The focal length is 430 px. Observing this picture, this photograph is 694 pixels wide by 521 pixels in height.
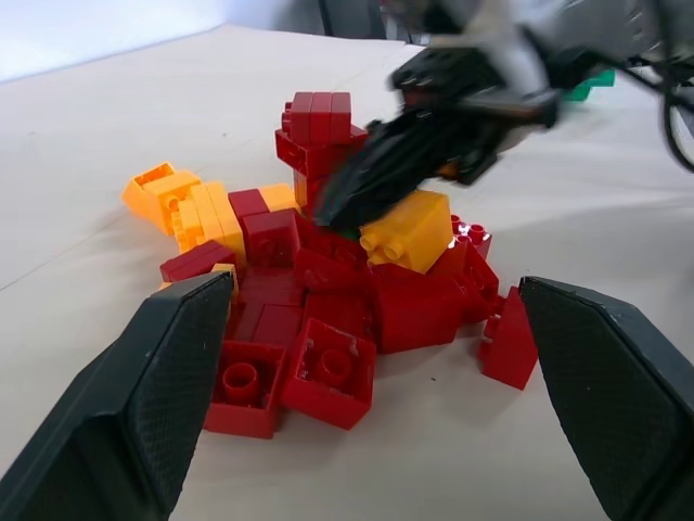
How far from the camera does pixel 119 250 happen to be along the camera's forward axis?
0.844 ft

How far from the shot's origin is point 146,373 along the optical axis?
62 millimetres

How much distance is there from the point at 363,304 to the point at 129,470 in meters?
0.13

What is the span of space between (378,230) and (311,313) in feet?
0.15

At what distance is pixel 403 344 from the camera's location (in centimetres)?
18.6

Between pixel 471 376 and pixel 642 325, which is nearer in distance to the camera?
pixel 642 325

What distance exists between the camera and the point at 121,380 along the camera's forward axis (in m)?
0.06

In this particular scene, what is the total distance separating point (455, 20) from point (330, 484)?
193 millimetres

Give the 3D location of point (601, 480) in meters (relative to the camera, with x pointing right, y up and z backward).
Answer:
(0.043, -0.037, -0.071)

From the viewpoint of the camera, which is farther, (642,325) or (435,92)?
(435,92)

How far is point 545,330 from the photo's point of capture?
0.09 meters

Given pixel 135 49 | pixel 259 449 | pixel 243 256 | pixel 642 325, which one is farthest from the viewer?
pixel 135 49

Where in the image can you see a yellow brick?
(407, 227)

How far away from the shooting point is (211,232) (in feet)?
0.70

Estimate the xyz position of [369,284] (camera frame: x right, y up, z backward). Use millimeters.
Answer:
(10, -10, -186)

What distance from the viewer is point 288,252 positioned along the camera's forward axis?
217 mm

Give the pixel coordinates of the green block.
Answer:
(348, 233)

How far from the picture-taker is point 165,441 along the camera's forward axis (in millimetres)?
67

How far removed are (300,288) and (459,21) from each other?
13.6 cm
